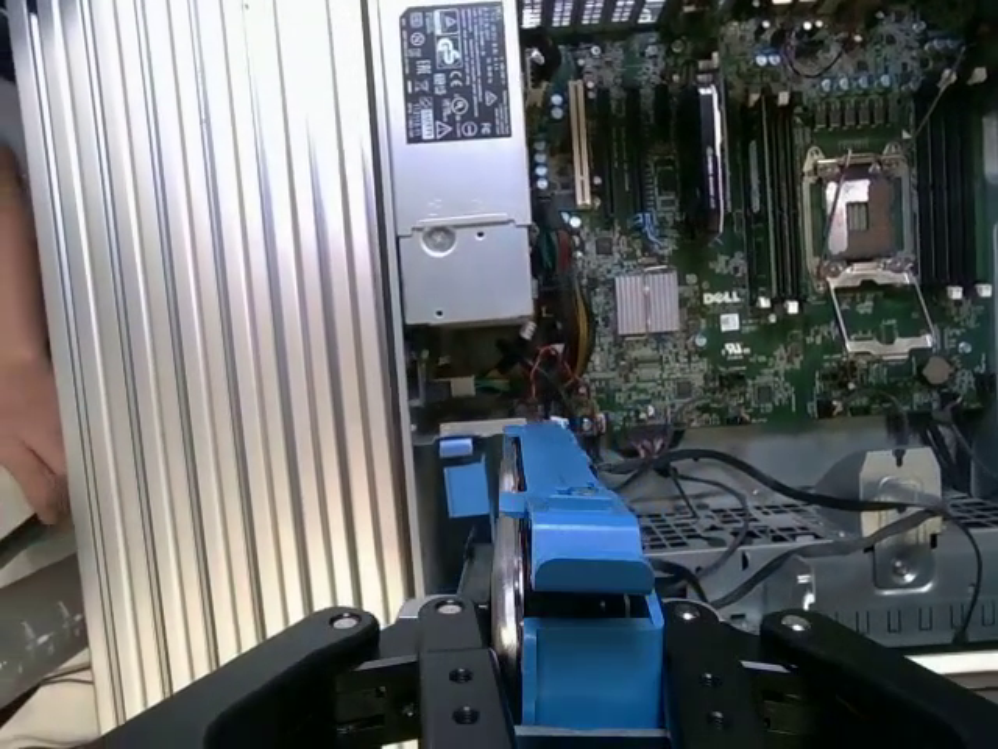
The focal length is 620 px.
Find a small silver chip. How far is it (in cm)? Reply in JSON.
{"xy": [646, 295], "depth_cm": 44.1}
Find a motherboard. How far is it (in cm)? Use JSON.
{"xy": [757, 186], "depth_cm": 43.8}
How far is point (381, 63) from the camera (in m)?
0.293
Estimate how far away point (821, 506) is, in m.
0.407
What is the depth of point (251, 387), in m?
0.476
